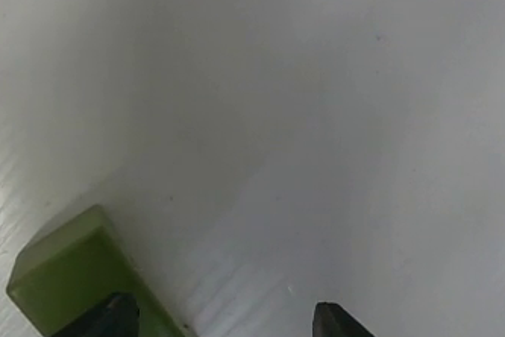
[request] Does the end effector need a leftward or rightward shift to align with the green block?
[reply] left
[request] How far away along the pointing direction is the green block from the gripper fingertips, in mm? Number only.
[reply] 9
